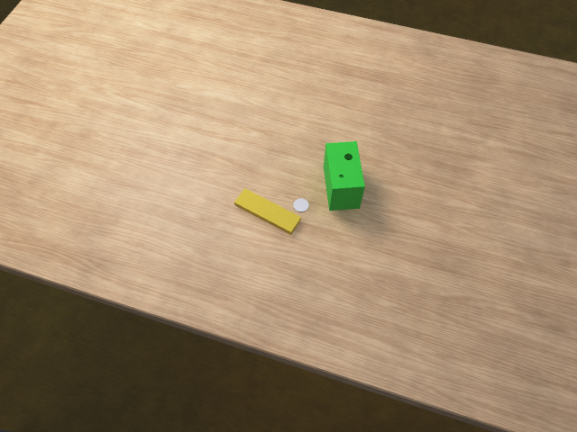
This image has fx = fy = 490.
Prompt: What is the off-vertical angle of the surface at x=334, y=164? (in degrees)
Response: Approximately 90 deg.

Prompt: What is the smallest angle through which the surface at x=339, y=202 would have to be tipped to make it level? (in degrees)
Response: Approximately 90 deg.

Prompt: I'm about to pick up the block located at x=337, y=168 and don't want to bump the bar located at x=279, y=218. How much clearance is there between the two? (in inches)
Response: Approximately 1.7 inches.

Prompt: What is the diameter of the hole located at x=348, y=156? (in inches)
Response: Approximately 0.5 inches.

